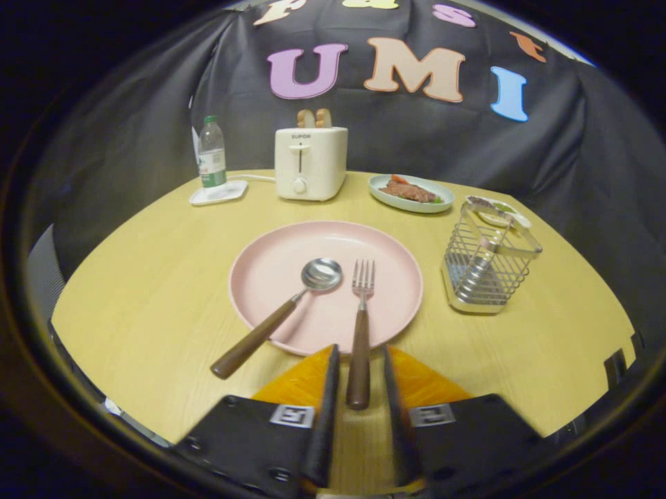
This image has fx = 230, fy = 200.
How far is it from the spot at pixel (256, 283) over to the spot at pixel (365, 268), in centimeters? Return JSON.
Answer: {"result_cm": 13.3}
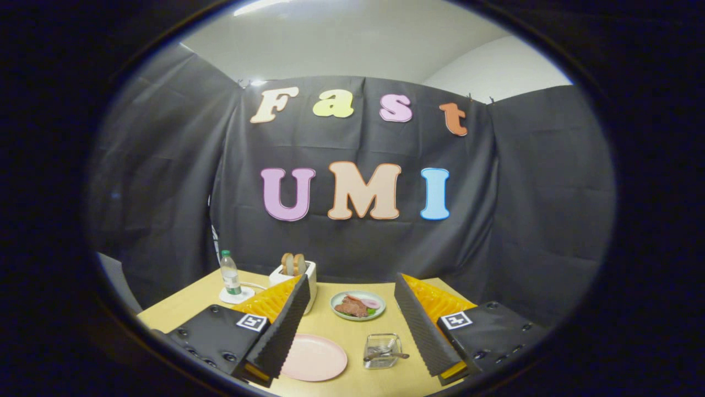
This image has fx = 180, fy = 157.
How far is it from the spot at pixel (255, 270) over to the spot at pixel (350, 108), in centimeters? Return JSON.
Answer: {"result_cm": 115.2}
